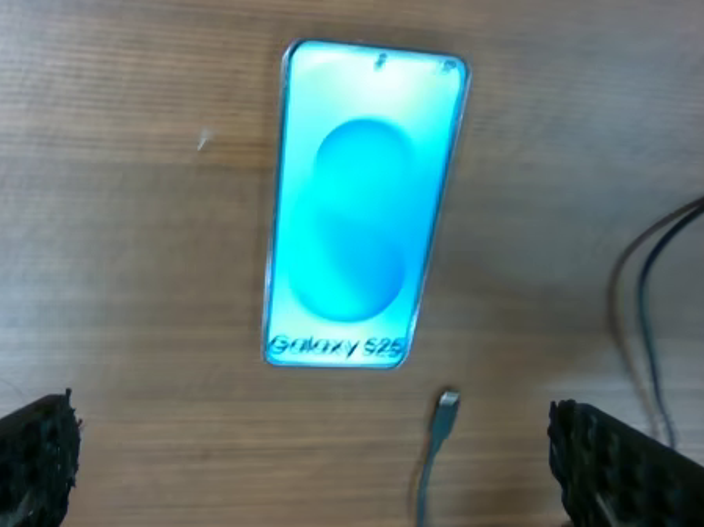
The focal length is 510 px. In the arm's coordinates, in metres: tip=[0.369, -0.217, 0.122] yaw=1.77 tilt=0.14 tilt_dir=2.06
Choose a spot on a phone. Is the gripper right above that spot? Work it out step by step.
Phone: at (373, 98)
Spot straight below the gripper: (280, 205)
Offset right in the image ~ 0.036 m
Offset up in the image ~ 0.043 m
Image right, in the arm's axes = (cos(yaw), sin(yaw)) = (cos(1.77), sin(1.77)) = (-0.198, 0.980)
Image up, in the arm's axes = (-sin(yaw), cos(yaw)) = (-0.980, -0.198)
Move = offset right * image right + offset up * image up = 0.036 * (-0.198, 0.980) + 0.043 * (-0.980, -0.198) = (-0.049, 0.027) m
Target = tip + move = (0.369, -0.217) + (-0.049, 0.027) = (0.320, -0.190) m
Distance to move = sqrt((-0.049)**2 + 0.027**2) = 0.056 m
Lined up (within 0.02 m)? 0.056 >= 0.02, so no
